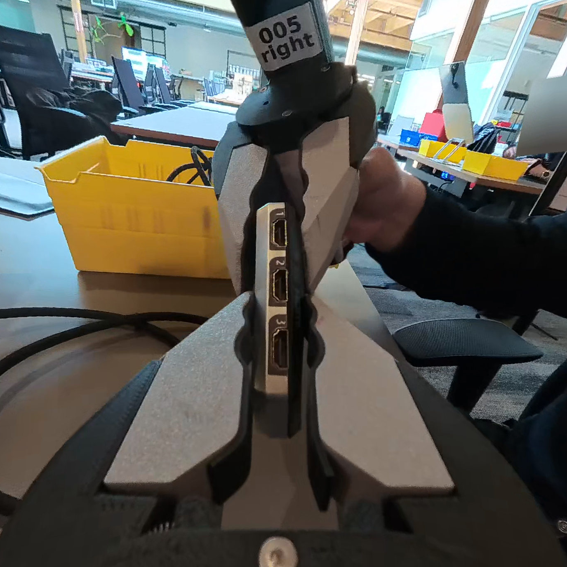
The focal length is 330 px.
Range to the switch @ (x=273, y=308)? Roughly is fine.
The switch @ (x=273, y=308) sits about 12 cm away.
Estimate how far from the lens point (x=429, y=495) is. Roughly is fine.
Depth: 6 cm.
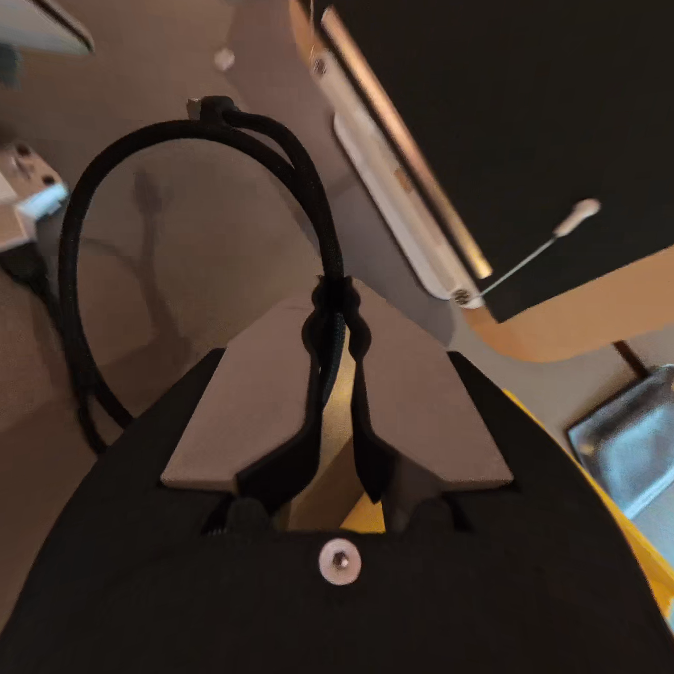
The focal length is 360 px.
Range to point (x=5, y=316)? Roughly is fine.
Point (x=5, y=316) sits about 24 cm away.
Estimate how far from the lens the silvery bag @ (x=642, y=429) is. Roughly is fine.
Depth: 41 cm.
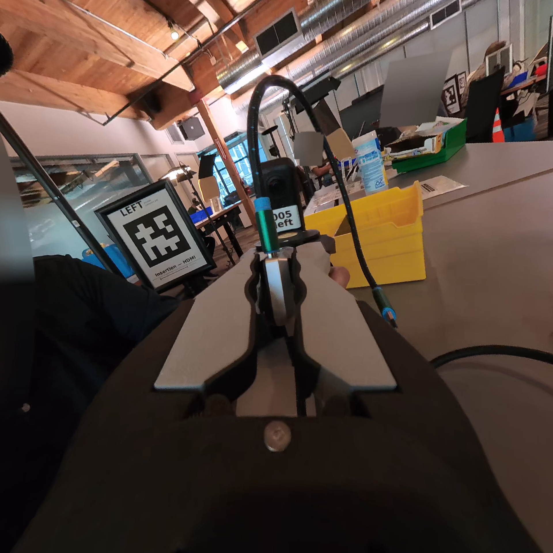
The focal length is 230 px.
Range to the green tray @ (x=431, y=152)? Roughly is fine.
The green tray @ (x=431, y=152) sits about 83 cm away.
Estimate how far from the lens the framed marker sign @ (x=155, y=236) is. Roughly is fine.
Depth: 74 cm.
